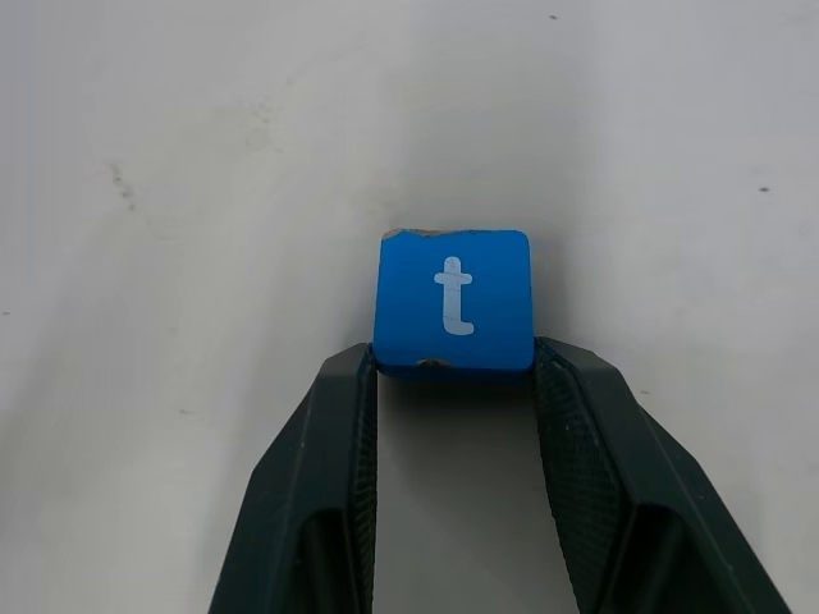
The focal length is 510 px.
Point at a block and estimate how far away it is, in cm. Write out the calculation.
Position in the image: (453, 301)
Opposite edges: (376, 303), (531, 303)
Apparent size = 531 - 376 = 155 px
Physical size: about 2.8 cm
Distance from the camera = focal length * physical size / apparent size = 510 * 2.8 / 155 = 9.2 cm
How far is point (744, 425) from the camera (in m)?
0.094
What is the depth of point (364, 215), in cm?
11.8
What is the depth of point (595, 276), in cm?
10.7
